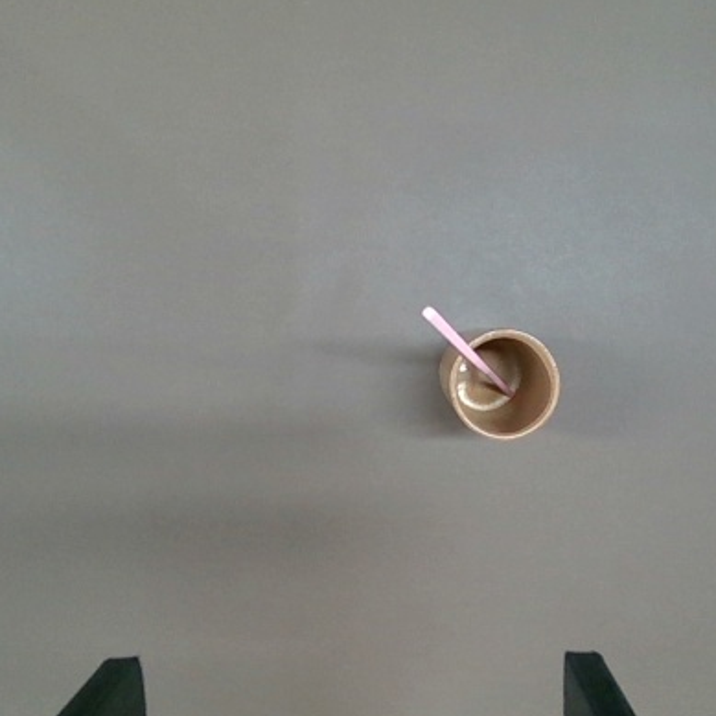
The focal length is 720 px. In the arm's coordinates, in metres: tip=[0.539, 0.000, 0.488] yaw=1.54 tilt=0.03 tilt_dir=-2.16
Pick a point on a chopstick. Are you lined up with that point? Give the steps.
Chopstick: at (466, 350)
Spot straight below the gripper: (398, 418)
Error right in the image ≈ 0.053 m
Error up in the image ≈ 0.065 m
Image right, in the arm's axes = (cos(yaw), sin(yaw)) = (cos(1.54), sin(1.54)) = (0.031, 1.000)
Image up, in the arm's axes = (-sin(yaw), cos(yaw)) = (-1.000, 0.031)
Move = error right · image right + error up · image up = 0.053 · (0.031, 1.000) + 0.065 · (-1.000, 0.031) = (-0.063, 0.055) m
Goal = tip + move = (0.539, 0.000) + (-0.063, 0.055) = (0.476, 0.055) m
Distance to move = √((-0.063)² + 0.055²) = 0.084 m
Lined up (within 0.02 m)? 0.084 ≥ 0.02, so no
